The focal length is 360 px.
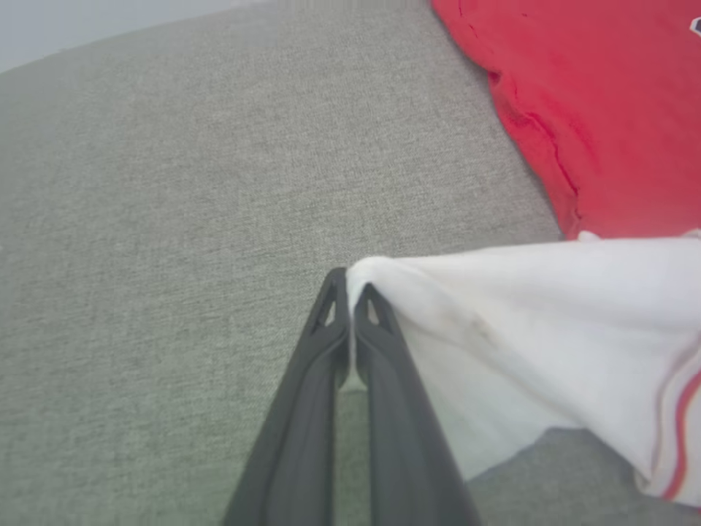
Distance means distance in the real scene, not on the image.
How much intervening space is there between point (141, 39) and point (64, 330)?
0.855 feet

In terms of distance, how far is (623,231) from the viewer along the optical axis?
0.126 m

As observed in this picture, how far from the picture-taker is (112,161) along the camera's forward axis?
0.192 metres

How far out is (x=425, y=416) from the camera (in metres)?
0.061

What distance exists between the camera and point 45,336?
0.471 feet

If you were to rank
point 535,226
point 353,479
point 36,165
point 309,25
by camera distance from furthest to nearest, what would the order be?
point 309,25, point 36,165, point 535,226, point 353,479

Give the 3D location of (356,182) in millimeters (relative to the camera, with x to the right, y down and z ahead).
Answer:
(3, -36, 158)

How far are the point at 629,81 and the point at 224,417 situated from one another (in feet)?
0.778

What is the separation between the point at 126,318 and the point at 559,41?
0.855ft

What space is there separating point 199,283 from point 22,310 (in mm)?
80

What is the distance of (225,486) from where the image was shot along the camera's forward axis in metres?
0.111

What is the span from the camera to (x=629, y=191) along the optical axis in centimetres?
13.4

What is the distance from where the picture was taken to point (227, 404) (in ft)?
0.398

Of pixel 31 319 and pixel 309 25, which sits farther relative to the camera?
pixel 309 25

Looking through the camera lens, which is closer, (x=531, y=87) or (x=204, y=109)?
(x=531, y=87)

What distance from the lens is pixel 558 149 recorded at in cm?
14.0

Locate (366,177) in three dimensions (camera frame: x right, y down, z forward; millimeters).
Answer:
(7, -38, 159)
